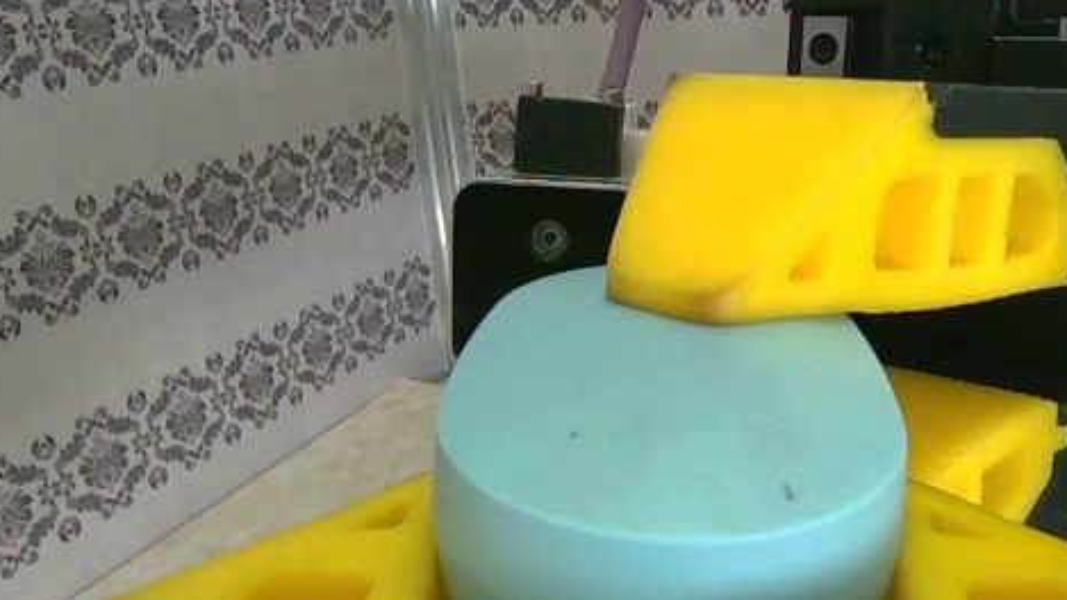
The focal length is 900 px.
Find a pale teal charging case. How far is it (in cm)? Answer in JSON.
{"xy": [667, 496], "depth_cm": 6.3}
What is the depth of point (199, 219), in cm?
61.4
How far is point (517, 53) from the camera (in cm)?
76.6
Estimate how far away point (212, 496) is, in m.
0.632
